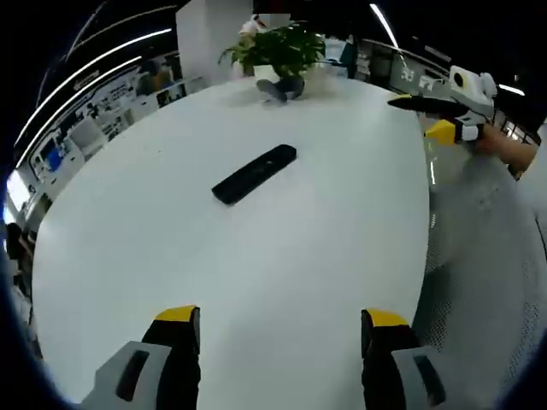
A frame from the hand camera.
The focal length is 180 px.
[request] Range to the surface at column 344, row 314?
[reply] The depth is 14.9 cm.
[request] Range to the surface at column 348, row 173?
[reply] The depth is 26.9 cm.
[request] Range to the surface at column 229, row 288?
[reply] The depth is 16.7 cm.
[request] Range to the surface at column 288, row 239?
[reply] The depth is 20.0 cm.
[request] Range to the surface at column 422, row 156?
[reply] The depth is 32.7 cm.
